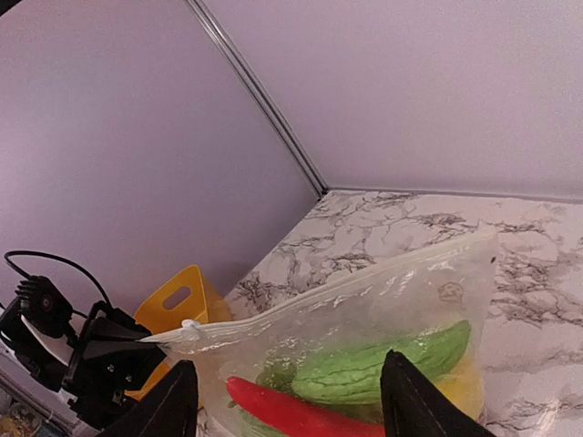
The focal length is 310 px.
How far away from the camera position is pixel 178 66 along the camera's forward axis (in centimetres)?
70.0

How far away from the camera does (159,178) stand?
70.0cm

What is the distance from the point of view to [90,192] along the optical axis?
0.614m

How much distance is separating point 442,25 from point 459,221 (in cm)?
31.8

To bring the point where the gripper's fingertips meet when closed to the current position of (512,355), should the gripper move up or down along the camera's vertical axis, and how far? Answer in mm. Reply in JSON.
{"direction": "down", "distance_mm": 104}

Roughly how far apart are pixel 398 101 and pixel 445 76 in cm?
11.6

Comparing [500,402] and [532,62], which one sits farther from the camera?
[532,62]

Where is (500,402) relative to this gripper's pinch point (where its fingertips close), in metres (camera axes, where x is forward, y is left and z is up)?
(0.137, -0.223, -0.141)

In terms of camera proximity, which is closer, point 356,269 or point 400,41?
point 400,41

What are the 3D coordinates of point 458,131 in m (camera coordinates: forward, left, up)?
(0.467, -0.298, 0.144)

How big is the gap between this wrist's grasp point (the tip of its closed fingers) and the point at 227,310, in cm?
57.2

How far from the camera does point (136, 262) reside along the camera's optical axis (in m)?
0.679

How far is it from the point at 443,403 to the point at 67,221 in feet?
2.436

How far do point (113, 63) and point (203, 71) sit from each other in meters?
0.235

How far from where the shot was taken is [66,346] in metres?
0.224

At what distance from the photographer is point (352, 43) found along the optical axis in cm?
50.0

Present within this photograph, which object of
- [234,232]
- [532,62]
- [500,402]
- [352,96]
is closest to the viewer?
[500,402]

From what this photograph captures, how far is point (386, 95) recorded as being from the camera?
0.534m

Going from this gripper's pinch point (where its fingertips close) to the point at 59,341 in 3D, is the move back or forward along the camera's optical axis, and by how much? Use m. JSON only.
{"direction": "forward", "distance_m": 0.127}

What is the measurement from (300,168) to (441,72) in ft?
1.773

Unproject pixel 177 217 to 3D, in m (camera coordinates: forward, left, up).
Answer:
(0.728, 0.258, -0.003)

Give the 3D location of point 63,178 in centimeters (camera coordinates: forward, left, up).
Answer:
(57.6, 49.1, 8.3)

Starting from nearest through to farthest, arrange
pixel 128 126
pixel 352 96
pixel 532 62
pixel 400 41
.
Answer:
pixel 532 62, pixel 400 41, pixel 352 96, pixel 128 126

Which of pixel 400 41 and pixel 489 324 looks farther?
pixel 400 41

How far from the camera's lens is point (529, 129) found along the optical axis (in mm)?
357

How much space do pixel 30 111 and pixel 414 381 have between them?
80.1 centimetres

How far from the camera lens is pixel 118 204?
0.651 meters
